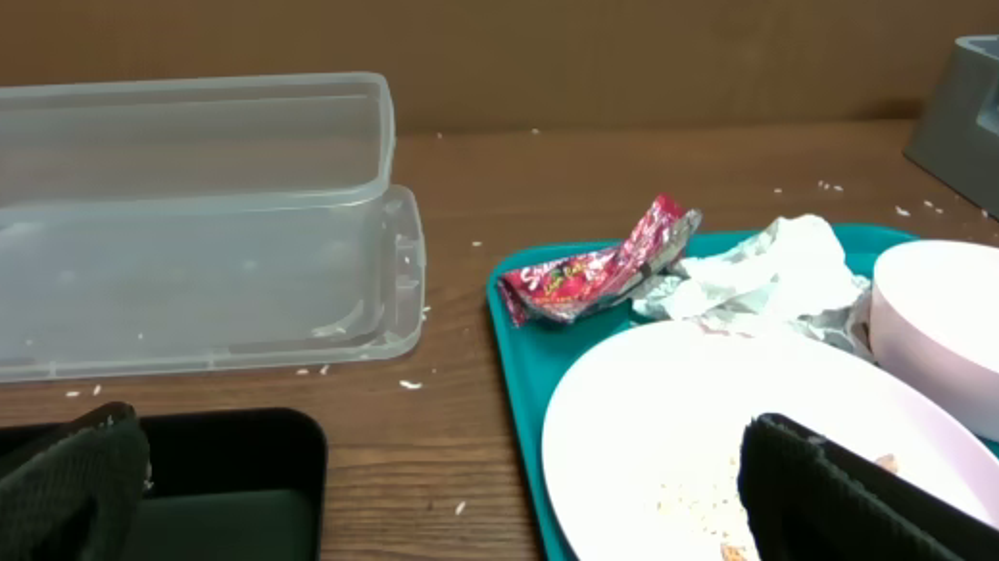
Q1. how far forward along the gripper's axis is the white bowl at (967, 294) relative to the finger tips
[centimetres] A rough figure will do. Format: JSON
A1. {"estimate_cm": 22}

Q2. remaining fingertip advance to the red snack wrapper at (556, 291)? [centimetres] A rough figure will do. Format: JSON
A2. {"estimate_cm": 24}

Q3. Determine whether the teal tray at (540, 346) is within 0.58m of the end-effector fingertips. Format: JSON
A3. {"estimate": true}

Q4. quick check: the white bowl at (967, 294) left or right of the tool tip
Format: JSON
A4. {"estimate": "right"}

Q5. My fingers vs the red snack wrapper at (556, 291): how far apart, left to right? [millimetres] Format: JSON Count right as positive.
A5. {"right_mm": 65}

